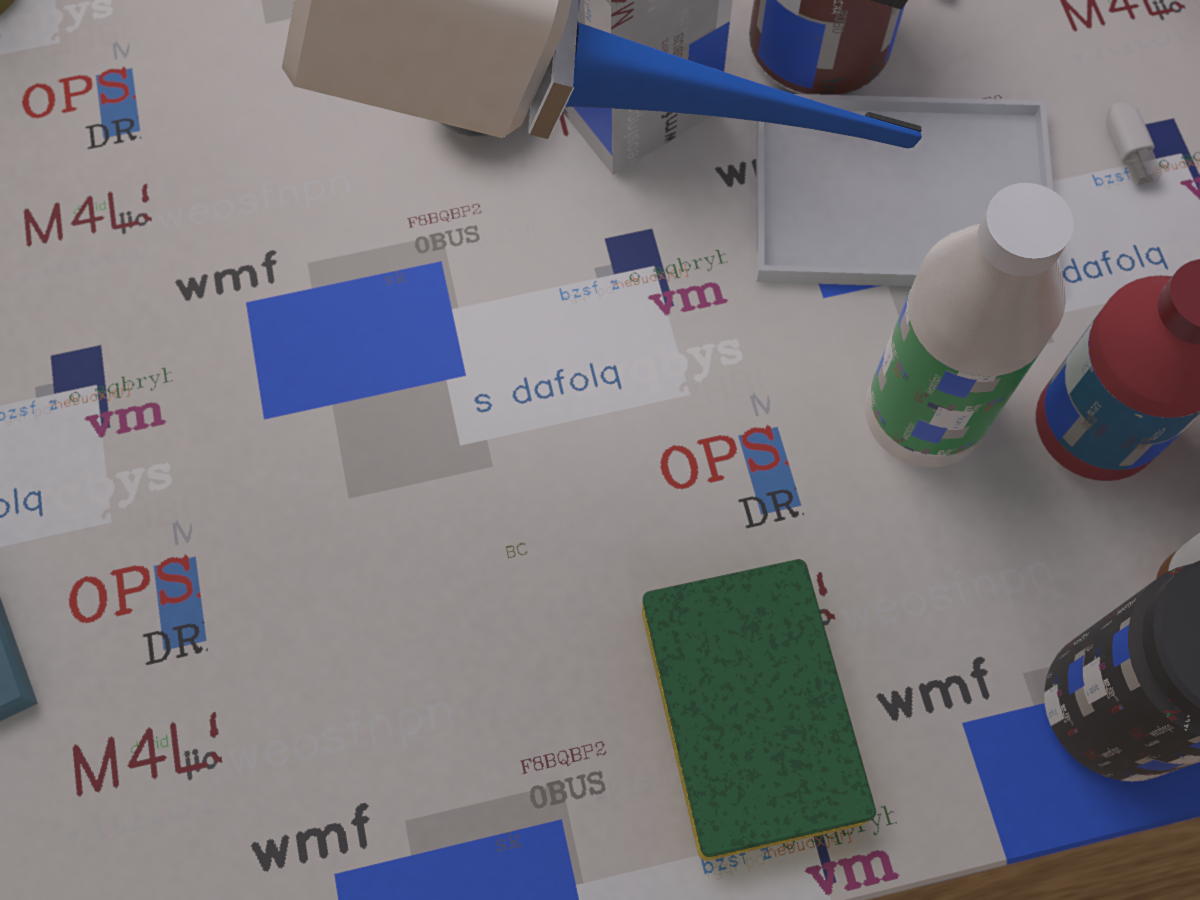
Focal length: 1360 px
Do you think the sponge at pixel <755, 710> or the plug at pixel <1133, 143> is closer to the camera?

the sponge

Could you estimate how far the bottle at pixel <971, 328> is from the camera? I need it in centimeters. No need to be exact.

about 50 centimeters

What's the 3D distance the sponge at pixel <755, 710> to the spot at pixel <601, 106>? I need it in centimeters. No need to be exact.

about 29 centimeters

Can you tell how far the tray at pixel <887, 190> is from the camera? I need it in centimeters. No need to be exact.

about 67 centimeters

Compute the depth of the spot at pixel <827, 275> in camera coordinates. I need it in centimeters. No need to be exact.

about 65 centimeters

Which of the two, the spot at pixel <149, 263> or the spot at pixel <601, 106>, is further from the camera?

the spot at pixel <149, 263>

